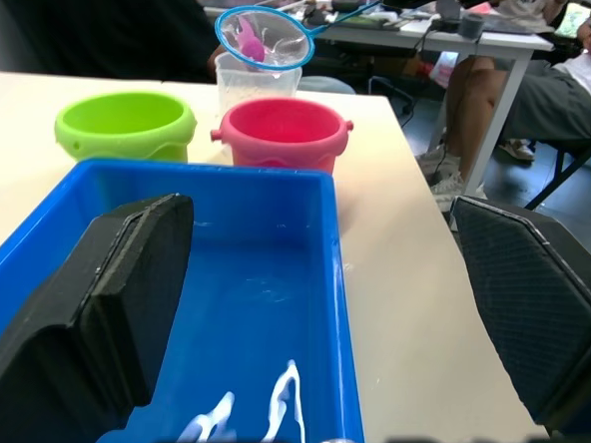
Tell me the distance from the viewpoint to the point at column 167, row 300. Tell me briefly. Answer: Along the camera's viewing axis, the point at column 167, row 300 is 0.077 m out.
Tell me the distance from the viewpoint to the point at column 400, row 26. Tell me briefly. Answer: Along the camera's viewing axis, the point at column 400, row 26 is 1.110 m out.
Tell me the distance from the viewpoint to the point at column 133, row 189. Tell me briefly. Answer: Along the camera's viewing axis, the point at column 133, row 189 is 0.315 m out.
